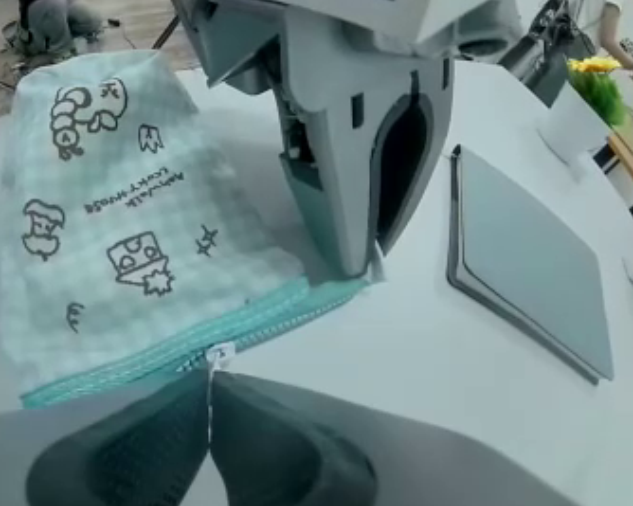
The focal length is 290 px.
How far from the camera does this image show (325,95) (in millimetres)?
79

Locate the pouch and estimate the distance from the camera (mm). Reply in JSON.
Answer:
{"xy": [118, 218], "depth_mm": 100}

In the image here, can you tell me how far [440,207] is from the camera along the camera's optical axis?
23.1 centimetres

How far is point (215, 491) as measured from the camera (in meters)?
0.095

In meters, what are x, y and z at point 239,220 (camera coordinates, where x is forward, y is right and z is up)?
(0.137, -0.037, 0.016)

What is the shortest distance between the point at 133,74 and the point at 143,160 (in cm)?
4.4

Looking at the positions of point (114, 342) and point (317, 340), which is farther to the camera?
point (317, 340)

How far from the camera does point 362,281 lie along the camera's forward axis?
6.18 inches

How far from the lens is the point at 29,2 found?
2.356 feet

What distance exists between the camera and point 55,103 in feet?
0.250

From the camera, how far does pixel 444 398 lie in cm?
15.6

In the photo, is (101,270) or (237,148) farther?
(237,148)

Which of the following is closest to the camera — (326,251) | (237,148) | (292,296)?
(292,296)

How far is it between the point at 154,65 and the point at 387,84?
11.3cm

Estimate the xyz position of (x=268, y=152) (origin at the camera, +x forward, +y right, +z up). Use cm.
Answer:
(19.1, -3.1, 7.0)

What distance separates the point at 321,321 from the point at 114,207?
0.115m

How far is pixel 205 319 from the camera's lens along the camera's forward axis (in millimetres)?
107

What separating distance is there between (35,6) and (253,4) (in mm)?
2094
